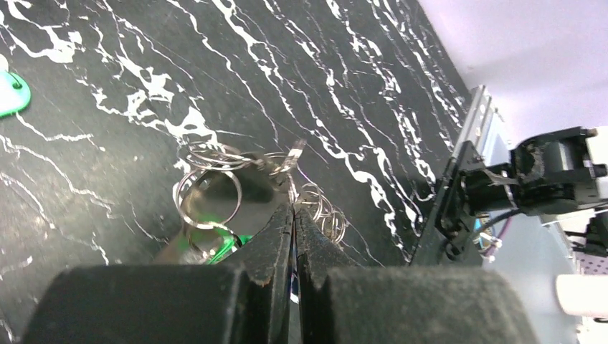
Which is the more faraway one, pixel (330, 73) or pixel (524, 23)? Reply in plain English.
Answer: Of pixel (330, 73) and pixel (524, 23), the one sitting further away is pixel (524, 23).
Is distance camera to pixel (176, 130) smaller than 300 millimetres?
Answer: Yep
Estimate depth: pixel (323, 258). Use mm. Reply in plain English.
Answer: Pixel (323, 258) has a depth from the camera of 82 millimetres.
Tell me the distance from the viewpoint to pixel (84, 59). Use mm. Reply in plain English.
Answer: Pixel (84, 59) sits 182 millimetres from the camera.
